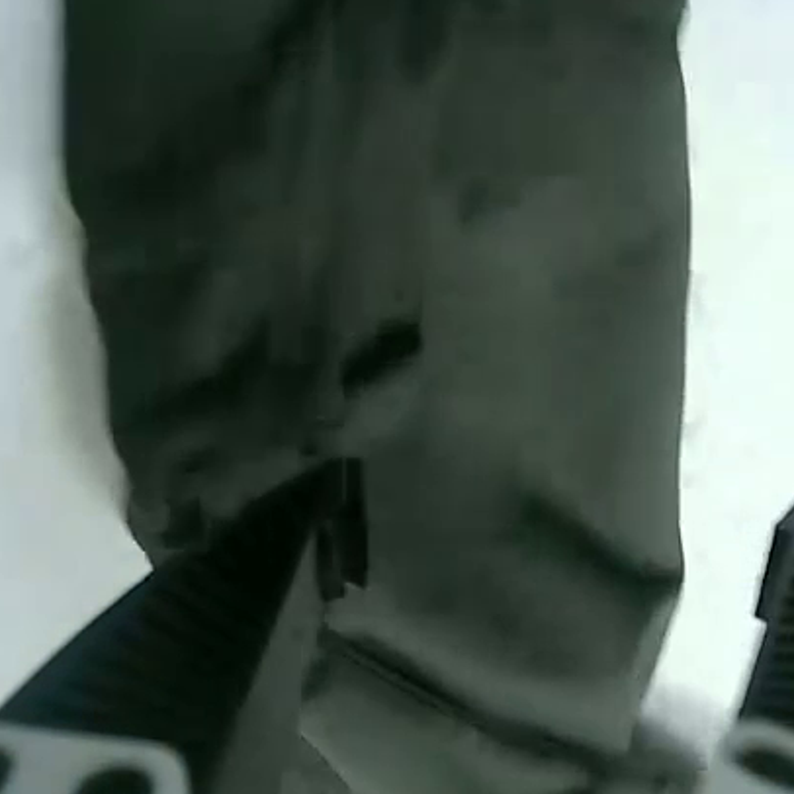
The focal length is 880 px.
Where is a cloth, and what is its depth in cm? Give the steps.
Pixel: (376, 149)
Opposite edges: (108, 367), (683, 360)
Apparent size = √((683 - 108)² + (367 - 360)²) = 575 px
True size ≈ 14.7 cm
Distance from the camera = focal length × true size / apparent size = 880 × 14.7 / 575 = 22.5 cm
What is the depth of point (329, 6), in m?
0.203
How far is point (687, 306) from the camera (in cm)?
22.9
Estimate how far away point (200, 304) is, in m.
0.214
